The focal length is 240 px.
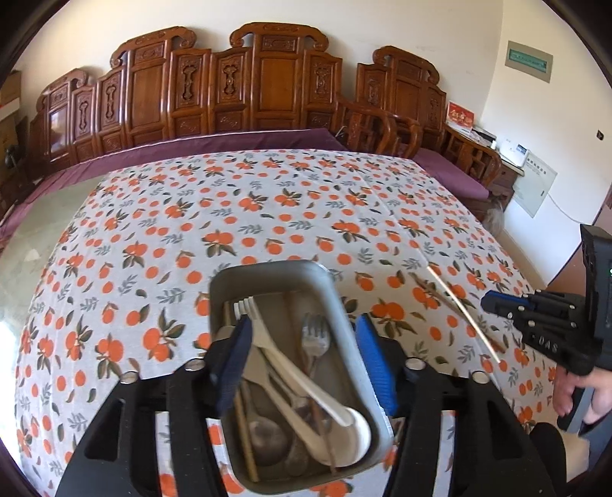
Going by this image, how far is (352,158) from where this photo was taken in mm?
617

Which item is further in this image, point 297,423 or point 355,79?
point 355,79

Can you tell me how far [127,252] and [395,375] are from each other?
1.247 feet

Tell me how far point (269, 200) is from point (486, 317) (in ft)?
1.392

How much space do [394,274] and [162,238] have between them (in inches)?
14.05

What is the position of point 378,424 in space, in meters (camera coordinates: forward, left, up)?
(0.150, -0.058, -0.133)

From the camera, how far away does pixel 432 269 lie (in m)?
0.341

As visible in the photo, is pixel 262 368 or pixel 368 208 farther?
pixel 368 208

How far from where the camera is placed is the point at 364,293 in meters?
0.295

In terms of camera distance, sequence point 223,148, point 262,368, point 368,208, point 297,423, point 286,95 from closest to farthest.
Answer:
point 297,423 → point 262,368 → point 368,208 → point 223,148 → point 286,95

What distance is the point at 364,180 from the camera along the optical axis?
0.525 metres

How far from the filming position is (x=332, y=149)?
3.086 feet

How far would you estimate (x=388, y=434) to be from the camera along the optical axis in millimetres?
134

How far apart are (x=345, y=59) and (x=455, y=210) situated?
112.7cm

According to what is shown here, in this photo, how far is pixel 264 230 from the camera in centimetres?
35.6

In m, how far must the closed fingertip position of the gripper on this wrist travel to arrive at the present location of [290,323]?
0.126

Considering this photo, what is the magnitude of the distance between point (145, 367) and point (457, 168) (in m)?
1.529

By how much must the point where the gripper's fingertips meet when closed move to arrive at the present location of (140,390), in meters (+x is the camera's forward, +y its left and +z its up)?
(-0.073, 0.057, -0.011)

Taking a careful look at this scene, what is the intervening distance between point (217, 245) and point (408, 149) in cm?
80.9

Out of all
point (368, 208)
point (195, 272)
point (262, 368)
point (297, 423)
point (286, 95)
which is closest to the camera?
point (297, 423)

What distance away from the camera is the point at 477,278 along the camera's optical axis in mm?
342

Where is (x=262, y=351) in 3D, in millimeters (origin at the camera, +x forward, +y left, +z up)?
(204, 40, -85)

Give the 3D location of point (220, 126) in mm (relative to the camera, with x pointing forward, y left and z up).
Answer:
(1013, 440, 686)

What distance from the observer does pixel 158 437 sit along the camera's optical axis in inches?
5.54

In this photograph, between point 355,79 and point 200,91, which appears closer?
point 200,91

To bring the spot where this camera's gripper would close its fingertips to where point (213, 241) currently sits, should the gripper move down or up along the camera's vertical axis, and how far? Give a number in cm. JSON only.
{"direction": "up", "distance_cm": 6.2}

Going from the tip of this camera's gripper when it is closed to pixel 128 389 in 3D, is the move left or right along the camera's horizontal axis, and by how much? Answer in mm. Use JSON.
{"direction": "left", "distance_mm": 61}
